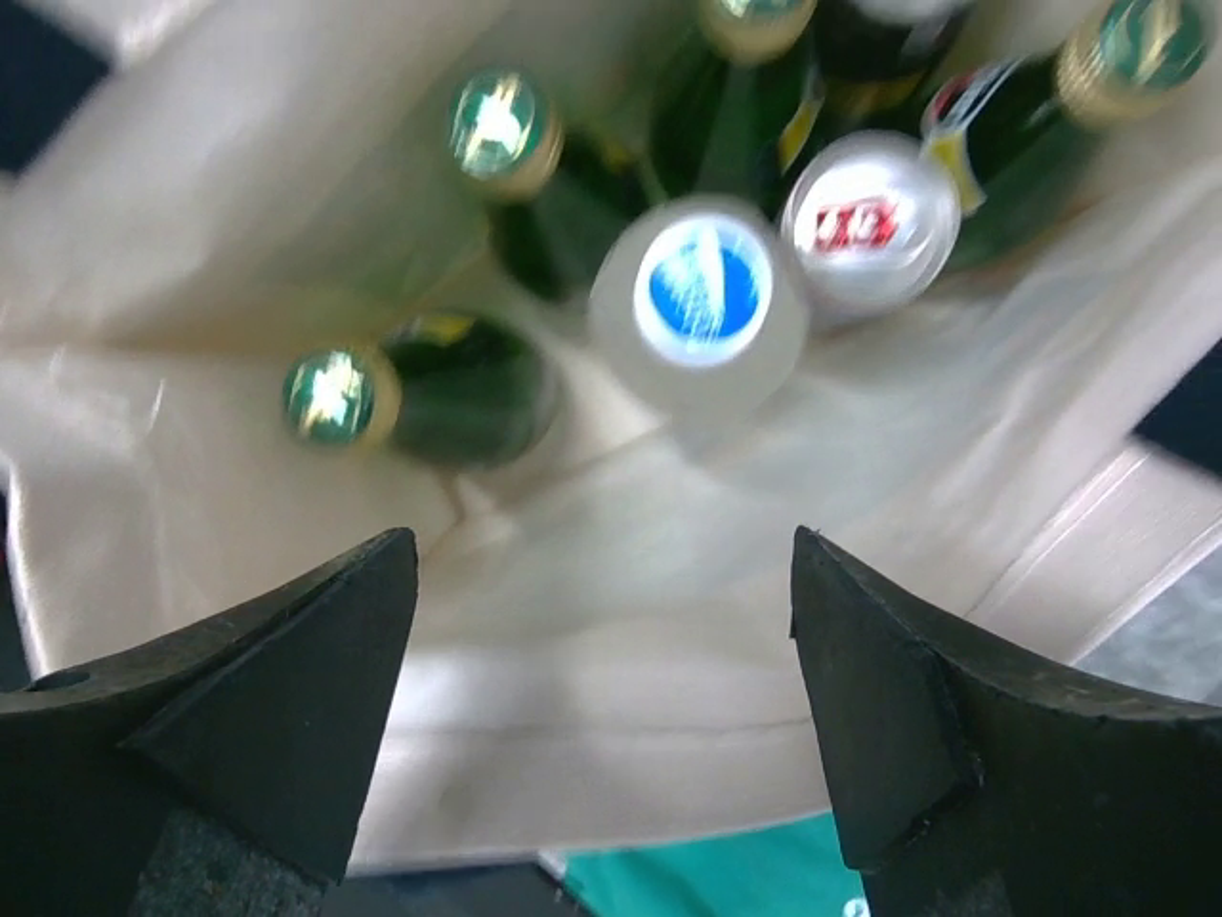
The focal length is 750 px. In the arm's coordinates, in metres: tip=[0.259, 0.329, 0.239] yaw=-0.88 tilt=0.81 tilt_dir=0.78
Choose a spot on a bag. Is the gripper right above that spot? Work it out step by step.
Bag: pixel (249, 201)
Spot straight below the gripper: (656, 467)
Gap right in the image ≈ -0.096 m
Gap up in the image ≈ 0.080 m
Image right, in the arm's axes = (cos(yaw), sin(yaw)) = (cos(-0.88), sin(-0.88)) = (0.637, -0.771)
Image up, in the arm's axes = (-sin(yaw), cos(yaw)) = (0.771, 0.637)
Move = gap right × image right + gap up × image up = -0.096 × (0.637, -0.771) + 0.080 × (0.771, 0.637) = (0.001, 0.125) m
New position = tip + move = (0.259, 0.329) + (0.001, 0.125) = (0.260, 0.454) m
Length of the move = √(0.001² + 0.125²) = 0.125 m
Lined up (within 0.02 m)? 0.125 ≥ 0.02, so no
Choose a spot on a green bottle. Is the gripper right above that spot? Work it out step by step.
Green bottle: pixel (455, 392)
Spot straight below the gripper: (656, 467)
Gap right in the image ≈ -0.062 m
Gap up in the image ≈ 0.032 m
Image right, in the arm's axes = (cos(yaw), sin(yaw)) = (cos(-0.88), sin(-0.88)) = (0.637, -0.771)
Image up, in the arm's axes = (-sin(yaw), cos(yaw)) = (0.771, 0.637)
Move = gap right × image right + gap up × image up = -0.062 × (0.637, -0.771) + 0.032 × (0.771, 0.637) = (-0.015, 0.068) m
New position = tip + move = (0.259, 0.329) + (-0.015, 0.068) = (0.244, 0.397) m
Length of the move = √((-0.015)² + 0.068²) = 0.070 m
Lined up (within 0.02 m)? 0.070 ≥ 0.02, so no
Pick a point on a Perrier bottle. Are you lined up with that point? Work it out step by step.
Perrier bottle: pixel (732, 115)
Spot straight below the gripper: (656, 467)
Gap right in the image ≈ 0.029 m
Gap up in the image ≈ 0.118 m
Image right, in the arm's axes = (cos(yaw), sin(yaw)) = (cos(-0.88), sin(-0.88)) = (0.637, -0.771)
Image up, in the arm's axes = (-sin(yaw), cos(yaw)) = (0.771, 0.637)
Move = gap right × image right + gap up × image up = 0.029 × (0.637, -0.771) + 0.118 × (0.771, 0.637) = (0.109, 0.053) m
New position = tip + move = (0.259, 0.329) + (0.109, 0.053) = (0.368, 0.382) m
Length of the move = √(0.109² + 0.053²) = 0.121 m
Lined up (within 0.02 m)? 0.121 ≥ 0.02, so no
